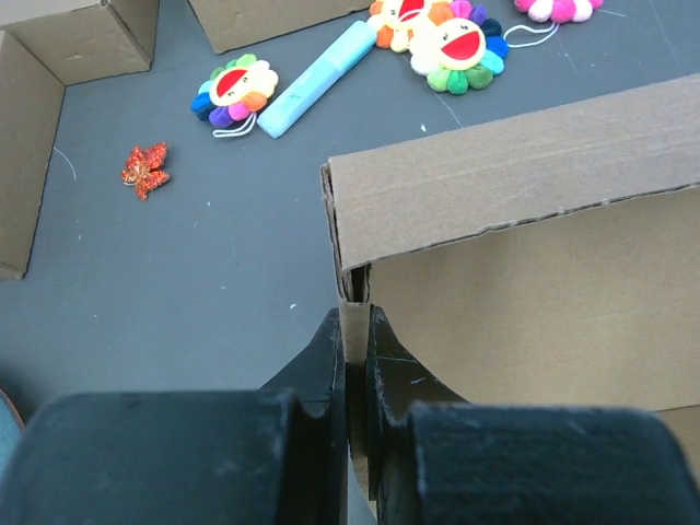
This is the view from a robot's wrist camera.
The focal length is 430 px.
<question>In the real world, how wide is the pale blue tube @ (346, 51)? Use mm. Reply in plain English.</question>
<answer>22 millimeters</answer>
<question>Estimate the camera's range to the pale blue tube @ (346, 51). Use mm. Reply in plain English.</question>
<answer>I'd estimate 330 millimeters.</answer>
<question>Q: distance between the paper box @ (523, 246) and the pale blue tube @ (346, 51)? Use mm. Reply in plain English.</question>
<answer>Around 238 millimeters, point to point.</answer>
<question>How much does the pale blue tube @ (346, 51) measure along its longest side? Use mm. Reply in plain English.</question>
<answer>Roughly 118 millimeters.</answer>
